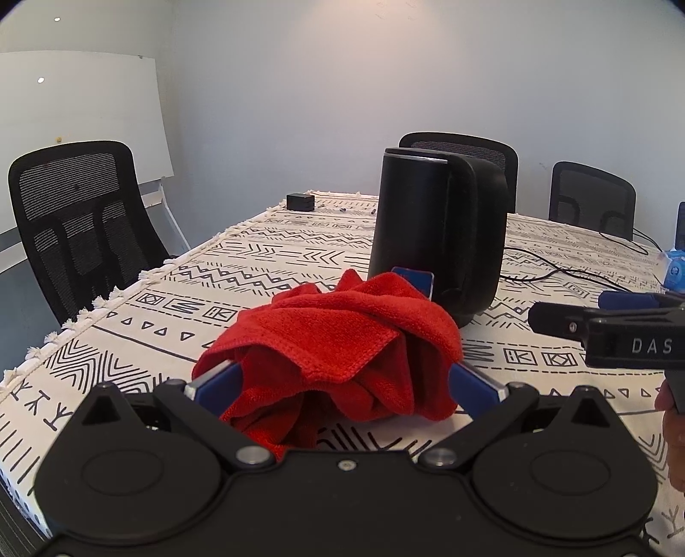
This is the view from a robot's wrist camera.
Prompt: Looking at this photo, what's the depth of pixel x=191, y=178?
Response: It's about 200.9 cm away.

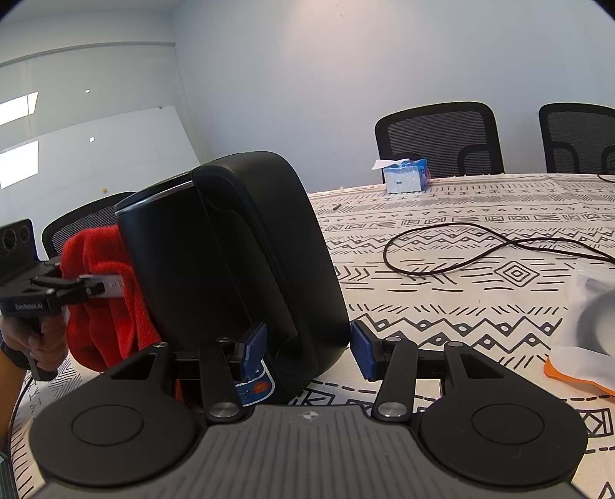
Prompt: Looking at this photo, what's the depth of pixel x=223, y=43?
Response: It's about 174.5 cm away.

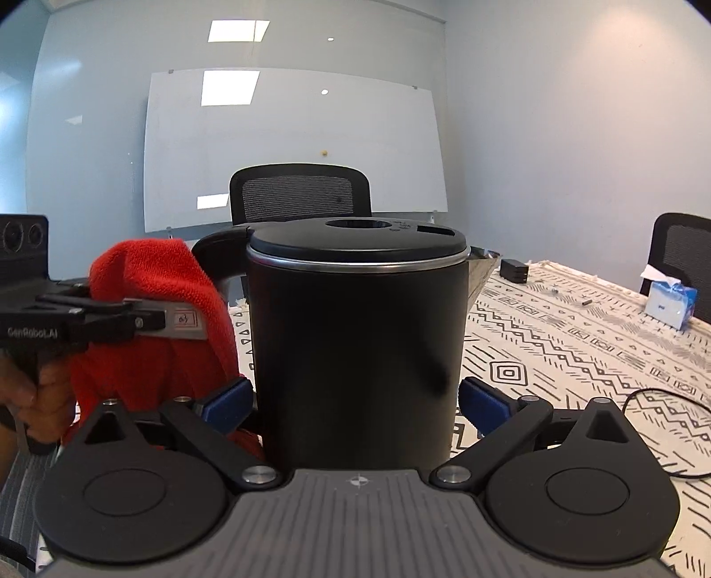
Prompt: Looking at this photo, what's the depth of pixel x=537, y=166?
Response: It's about 160.1 cm away.

